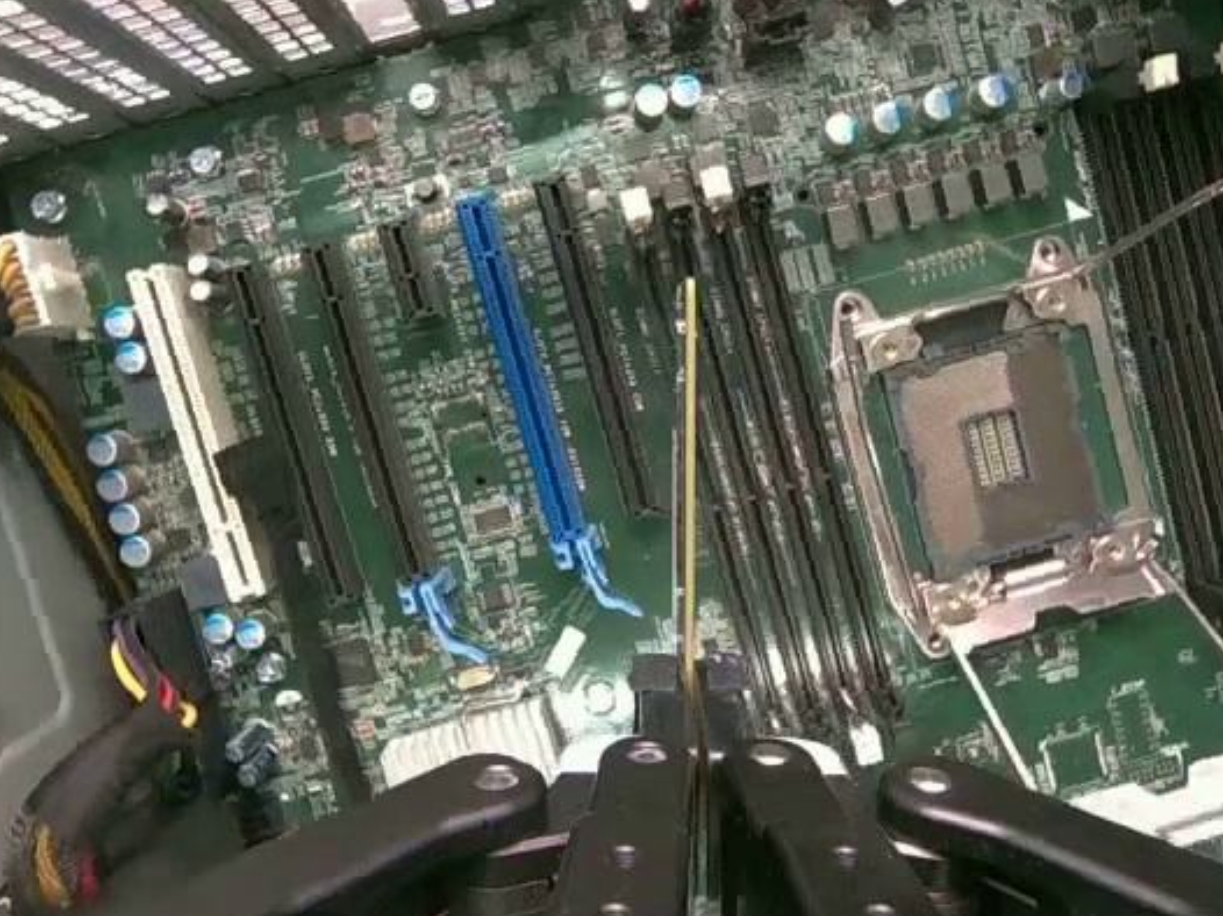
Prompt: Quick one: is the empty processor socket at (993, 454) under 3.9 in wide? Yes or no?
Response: yes

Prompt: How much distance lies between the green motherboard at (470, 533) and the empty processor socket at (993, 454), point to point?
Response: 5.6 in

